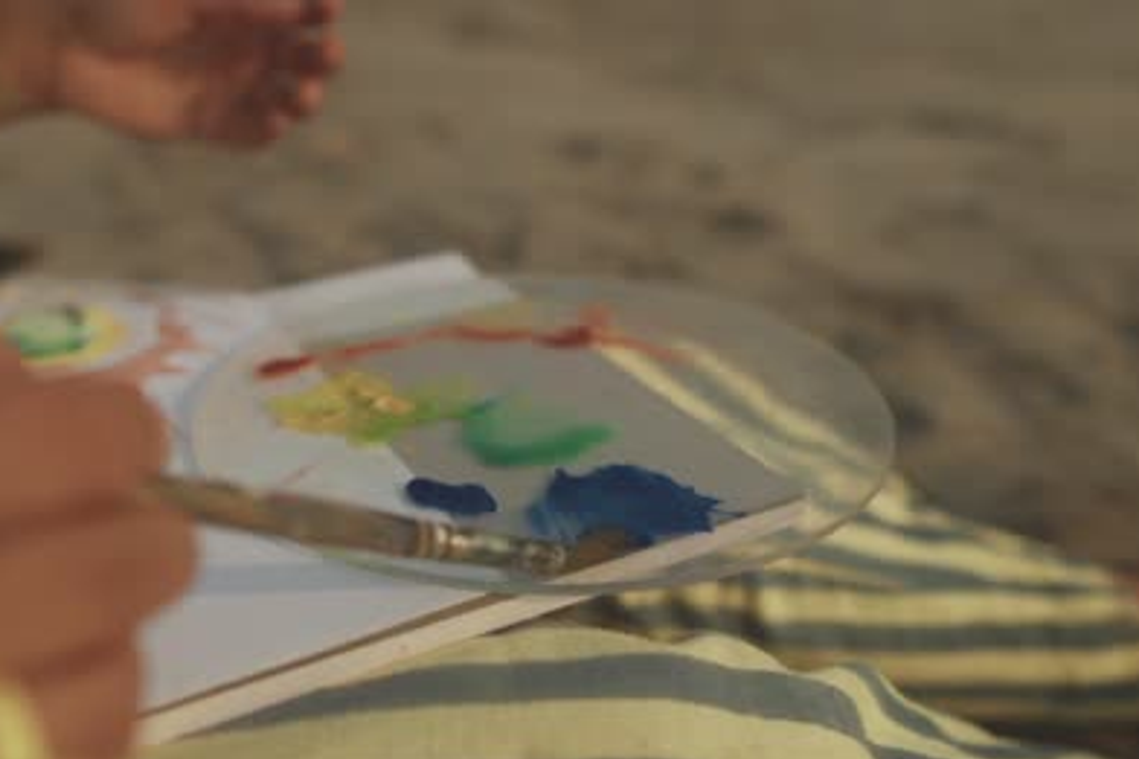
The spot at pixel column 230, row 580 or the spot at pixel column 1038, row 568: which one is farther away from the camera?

The spot at pixel column 1038, row 568

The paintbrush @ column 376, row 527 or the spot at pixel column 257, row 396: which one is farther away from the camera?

The spot at pixel column 257, row 396

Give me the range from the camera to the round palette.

About 66.9 cm

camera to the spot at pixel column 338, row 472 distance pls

About 64.8 cm

